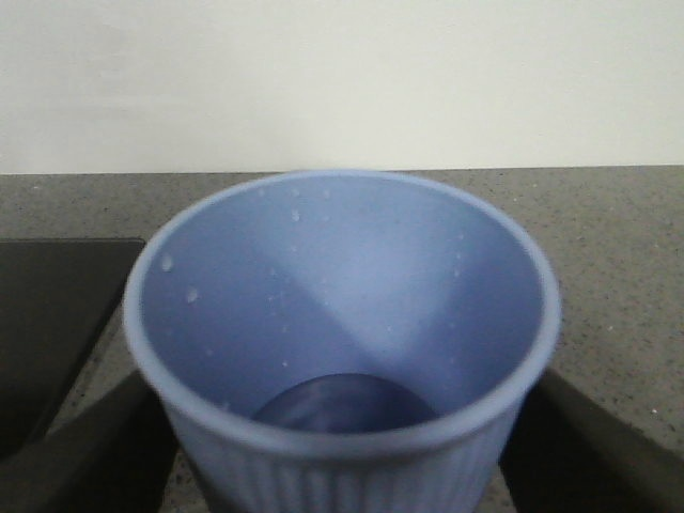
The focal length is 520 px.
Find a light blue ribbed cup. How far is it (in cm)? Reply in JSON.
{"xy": [343, 341], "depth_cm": 14.9}
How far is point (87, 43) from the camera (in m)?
0.347
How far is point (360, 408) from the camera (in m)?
0.146
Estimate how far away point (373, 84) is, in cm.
37.2
